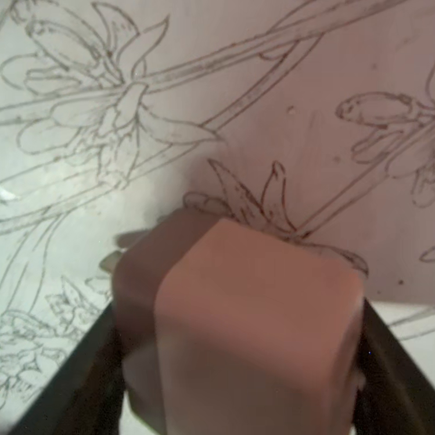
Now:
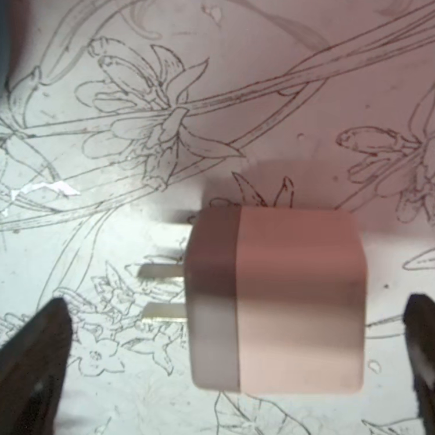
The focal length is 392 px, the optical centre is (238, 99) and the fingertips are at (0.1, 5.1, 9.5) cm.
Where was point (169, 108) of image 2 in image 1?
[123, 84]
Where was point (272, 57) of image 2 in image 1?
[250, 10]
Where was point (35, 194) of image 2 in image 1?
out of view
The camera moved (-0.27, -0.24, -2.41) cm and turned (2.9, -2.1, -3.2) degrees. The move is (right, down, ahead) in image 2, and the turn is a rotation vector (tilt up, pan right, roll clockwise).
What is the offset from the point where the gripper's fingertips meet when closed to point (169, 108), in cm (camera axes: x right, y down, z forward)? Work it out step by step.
Match in image 1: (123, 84)
Lens distortion: small
Without the rotation = (123, 84) rotated by (-2.9, 2.1, 3.2) degrees = (139, 98)
Disparity in x = 139 − 169 = -30 px
Pixels from centre = 139 − 238 = -99 px
Depth = (focal length × move right − pixels from centre × move ahead) ÷ disparity = (392 × (-0.27) − (-99) × (-2.41)) ÷ (-30) = (-105.84 − 238.59) ÷ (-30) = -344.43 ÷ (-30) = 11.5 cm
Right of the camera = (x − centre x) × depth ÷ focal length = (169 − 238) × 11.5 ÷ 392 = -2.0 cm
Down from the camera = (y − centre y) × depth ÷ focal length = (108 − 99) × 11.5 ÷ 392 = 0.3 cm
Offset = (right, down, depth) − fingertips = (-2.0, 0.3, 11.5) − (0.1, 5.1, 9.5) = (-2.1, -4.8, 2.0) cm
Between the fingers? no
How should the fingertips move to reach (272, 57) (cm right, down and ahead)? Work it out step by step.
Match in image 1: (250, 10)
Lens distortion: small
Without the rotation = (250, 10) rotated by (-2.9, 2.1, 3.2) degrees = (269, 32)
Disparity in y = 32 − 57 = -25 px
Pixels from centre = 32 − 99 = -67 px
Depth = (focal length × move down − pixels from centre × move ahead) ÷ disparity = (392 × (-0.24) − (-67) × (-2.41)) ÷ (-25) = (-94.08 − 161.47) ÷ (-25) = -255.55 ÷ (-25) = 10.2 cm
Right of the camera = (x − centre x) × depth ÷ focal length = (272 − 238) × 10.2 ÷ 392 = 0.9 cm
Down from the camera = (y − centre y) × depth ÷ focal length = (57 − 99) × 10.2 ÷ 392 = -1.1 cm
Offset = (right, down, depth) − fingertips = (0.9, -1.1, 10.2) − (0.1, 5.1, 9.5) = (0.8, -6.2, 0.7) cm
Between the fingers? no
